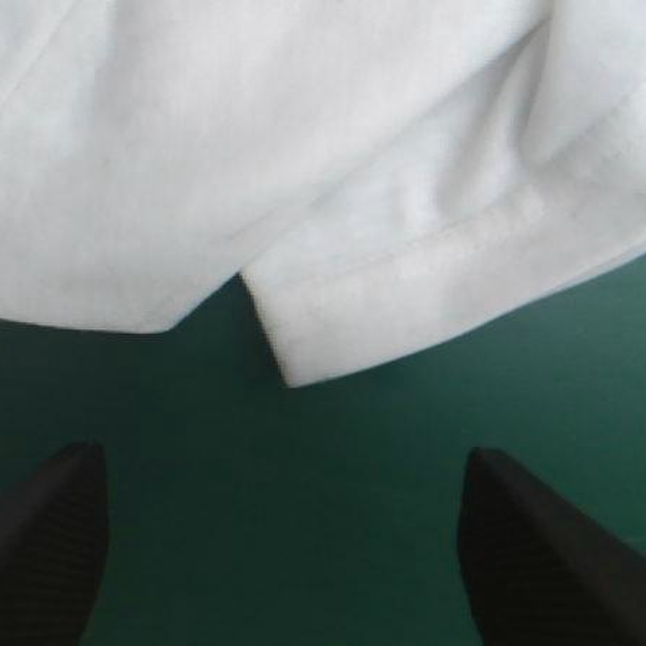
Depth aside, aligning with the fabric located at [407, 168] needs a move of 0.9 inches to the right and 2.0 inches up.
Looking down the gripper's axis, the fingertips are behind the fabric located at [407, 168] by 1.4 inches.
